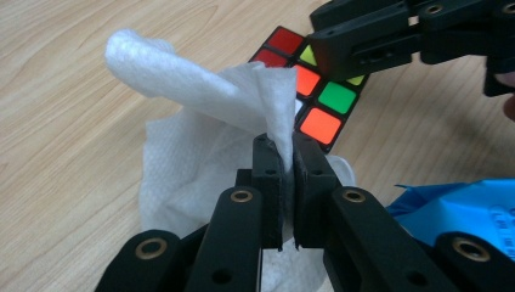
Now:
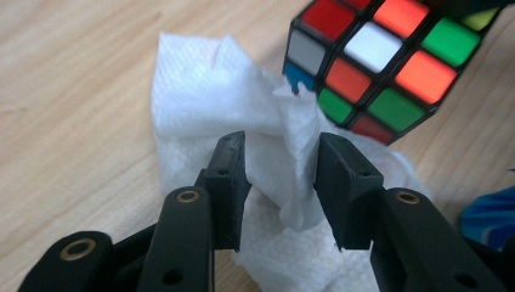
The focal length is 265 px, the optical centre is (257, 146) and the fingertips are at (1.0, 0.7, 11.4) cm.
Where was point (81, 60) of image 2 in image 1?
[58, 117]
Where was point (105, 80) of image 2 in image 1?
[79, 134]
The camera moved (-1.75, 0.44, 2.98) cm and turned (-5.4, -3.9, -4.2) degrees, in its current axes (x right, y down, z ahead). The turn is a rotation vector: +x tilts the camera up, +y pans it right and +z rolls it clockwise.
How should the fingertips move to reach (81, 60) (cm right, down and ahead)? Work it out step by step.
In image 1: (58, 117)
Lens distortion: small
With the camera's turn undone = (58, 117) rotated by (5.4, 3.9, 4.2) degrees = (85, 80)
Disparity in y = 80 - 60 = 20 px
Pixels from centre = 80 - 146 = -66 px
Depth = (focal length × move down - pixels from centre × move ahead) / disparity = (265 × 0.44 - (-66) × 2.98) / 20 = (116.6 - (-196.68)) / 20 = 313.28 / 20 = 15.7 cm
Right of the camera = (x - centre x) × depth / focal length = (81 - 257) × 15.7 / 265 = -10.4 cm
Down from the camera = (y - centre y) × depth / focal length = (60 - 146) × 15.7 / 265 = -5.1 cm
Offset = (right, down, depth) - fingertips = (-10.4, -5.1, 15.7) - (1.0, 0.7, 11.4) = (-11.4, -5.8, 4.3) cm
If I closed now, would that point be between the fingertips? no
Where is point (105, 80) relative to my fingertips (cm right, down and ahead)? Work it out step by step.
In image 1: (79, 134)
Lens distortion: small
With the camera's turn undone = (79, 134) rotated by (5.4, 3.9, 4.2) degrees = (105, 98)
Disparity in y = 98 - 80 = 18 px
Pixels from centre = 98 - 146 = -48 px
Depth = (focal length × move down - pixels from centre × move ahead) / disparity = (265 × 0.44 - (-48) × 2.98) / 18 = (116.6 - (-143.04)) / 18 = 259.64 / 18 = 14.4 cm
Right of the camera = (x - centre x) × depth / focal length = (105 - 257) × 14.4 / 265 = -8.3 cm
Down from the camera = (y - centre y) × depth / focal length = (80 - 146) × 14.4 / 265 = -3.6 cm
Offset = (right, down, depth) - fingertips = (-8.3, -3.6, 14.4) - (1.0, 0.7, 11.4) = (-9.3, -4.3, 3.0) cm
If I closed now, would that point be between the fingertips? no
